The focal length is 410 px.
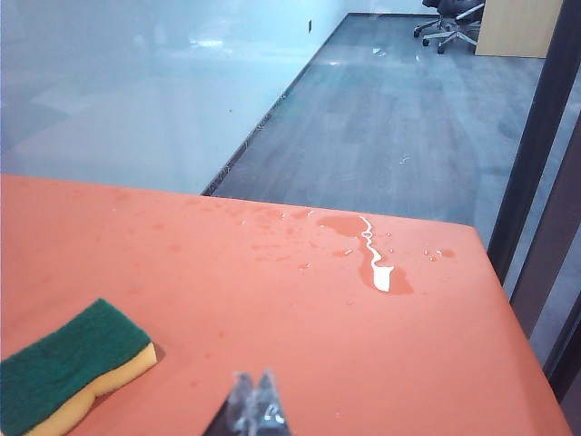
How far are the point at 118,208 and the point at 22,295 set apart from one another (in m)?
0.16

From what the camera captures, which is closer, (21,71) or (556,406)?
(556,406)

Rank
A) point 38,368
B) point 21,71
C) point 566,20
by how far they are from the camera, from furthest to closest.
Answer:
point 21,71 → point 566,20 → point 38,368

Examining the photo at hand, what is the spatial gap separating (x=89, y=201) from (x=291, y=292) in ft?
1.02

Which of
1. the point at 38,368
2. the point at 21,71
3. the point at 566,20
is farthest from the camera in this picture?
the point at 21,71

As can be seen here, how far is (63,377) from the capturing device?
0.29 meters

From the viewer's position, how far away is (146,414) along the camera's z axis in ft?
0.96

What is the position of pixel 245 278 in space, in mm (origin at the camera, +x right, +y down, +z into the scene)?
(-50, 62, 414)

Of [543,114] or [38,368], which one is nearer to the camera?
[38,368]

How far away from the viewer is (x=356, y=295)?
1.290 ft

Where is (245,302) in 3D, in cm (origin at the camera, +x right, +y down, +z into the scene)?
(-4.7, 8.0, 38.6)

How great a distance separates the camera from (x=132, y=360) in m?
0.31

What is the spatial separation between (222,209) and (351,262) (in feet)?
0.61

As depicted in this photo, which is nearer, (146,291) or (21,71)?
(146,291)

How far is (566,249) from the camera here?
1.407 feet

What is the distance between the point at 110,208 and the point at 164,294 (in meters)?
0.19

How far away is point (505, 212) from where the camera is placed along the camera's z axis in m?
0.56

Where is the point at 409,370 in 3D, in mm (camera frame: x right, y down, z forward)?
(89, 120, 324)

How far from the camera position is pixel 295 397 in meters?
0.30

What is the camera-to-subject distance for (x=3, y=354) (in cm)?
33.6

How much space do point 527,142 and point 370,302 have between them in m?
0.30

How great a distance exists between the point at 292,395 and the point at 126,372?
0.12 m

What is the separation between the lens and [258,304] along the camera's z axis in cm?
38.4
